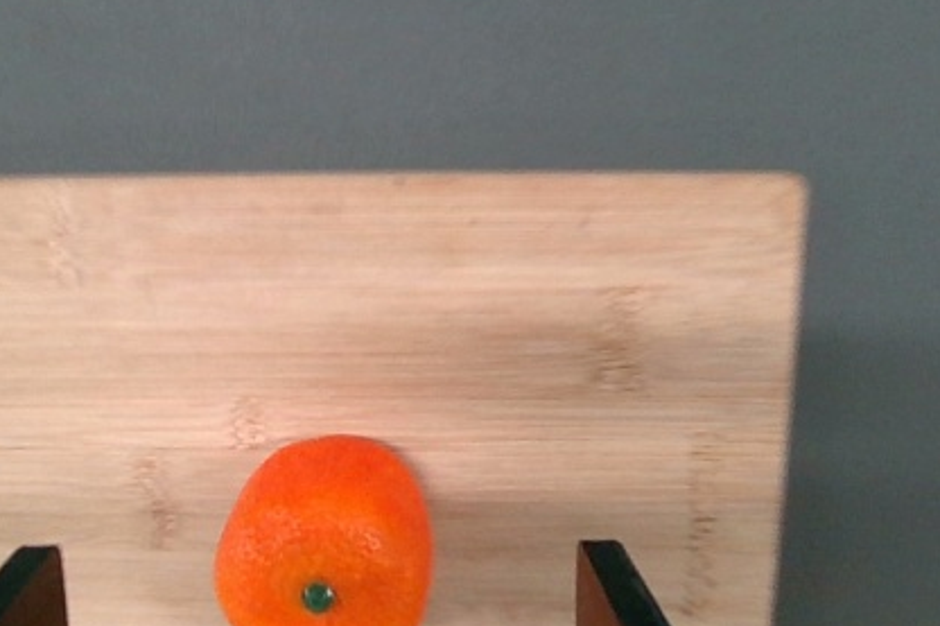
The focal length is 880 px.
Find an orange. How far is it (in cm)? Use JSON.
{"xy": [324, 552], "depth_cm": 24.7}
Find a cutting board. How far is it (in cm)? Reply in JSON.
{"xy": [68, 362], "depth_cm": 29.6}
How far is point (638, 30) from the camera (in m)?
0.281
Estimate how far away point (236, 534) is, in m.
0.255
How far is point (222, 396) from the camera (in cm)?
29.6
